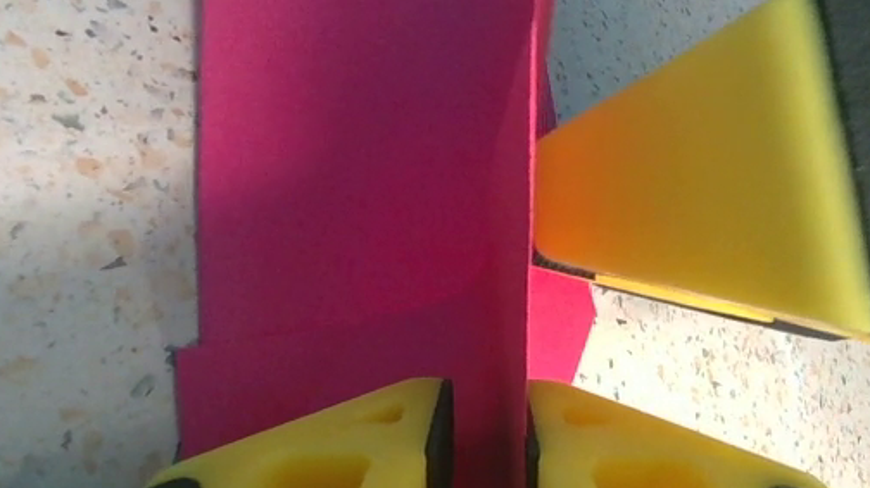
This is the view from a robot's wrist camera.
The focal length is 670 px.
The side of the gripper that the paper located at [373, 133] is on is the left.
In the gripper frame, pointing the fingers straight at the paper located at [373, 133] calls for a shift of 2.1 centimetres left and 2.0 centimetres up.
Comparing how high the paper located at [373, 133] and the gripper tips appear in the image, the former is higher.
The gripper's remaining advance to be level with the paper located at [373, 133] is 4.9 centimetres.
